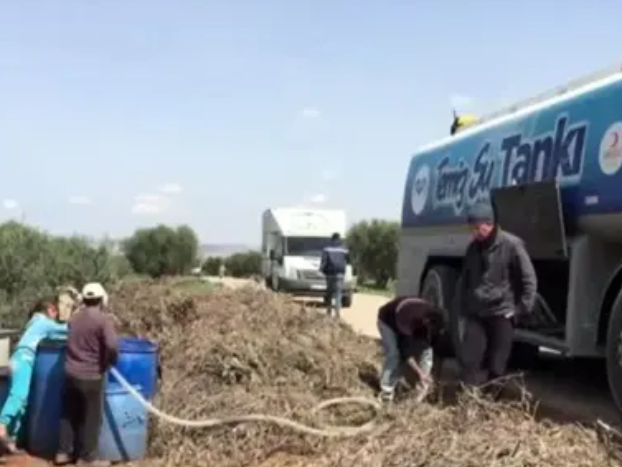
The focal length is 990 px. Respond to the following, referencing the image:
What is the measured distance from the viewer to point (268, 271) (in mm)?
33836

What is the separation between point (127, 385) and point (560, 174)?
4467 millimetres

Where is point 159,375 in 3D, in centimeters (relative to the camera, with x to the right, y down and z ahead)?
(-124, 116, 813)

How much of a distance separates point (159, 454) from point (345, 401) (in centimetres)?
162

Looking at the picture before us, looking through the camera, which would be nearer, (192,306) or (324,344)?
(324,344)

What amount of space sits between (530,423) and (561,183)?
498cm

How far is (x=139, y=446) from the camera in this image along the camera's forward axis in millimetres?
7145

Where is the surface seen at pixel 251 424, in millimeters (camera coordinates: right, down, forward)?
(-422, 1362, 7040)

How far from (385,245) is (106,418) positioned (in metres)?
34.5

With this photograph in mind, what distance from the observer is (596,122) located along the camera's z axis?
859cm

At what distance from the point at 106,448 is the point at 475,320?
316 cm

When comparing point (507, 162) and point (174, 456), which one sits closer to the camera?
point (174, 456)

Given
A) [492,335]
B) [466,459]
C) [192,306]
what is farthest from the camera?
[192,306]

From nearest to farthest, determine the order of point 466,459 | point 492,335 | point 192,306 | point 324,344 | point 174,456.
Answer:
point 466,459
point 174,456
point 492,335
point 324,344
point 192,306

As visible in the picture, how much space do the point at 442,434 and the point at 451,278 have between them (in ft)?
26.2

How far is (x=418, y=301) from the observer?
8940 mm

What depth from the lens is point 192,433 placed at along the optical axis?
280 inches

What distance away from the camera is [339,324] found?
11.4 meters

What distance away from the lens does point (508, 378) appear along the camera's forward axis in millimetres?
7302

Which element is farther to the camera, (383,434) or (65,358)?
(65,358)

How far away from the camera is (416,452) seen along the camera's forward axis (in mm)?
4172

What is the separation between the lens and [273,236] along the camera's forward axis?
3275cm

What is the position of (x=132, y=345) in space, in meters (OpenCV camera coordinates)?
(-1.32, 0.84, 7.41)
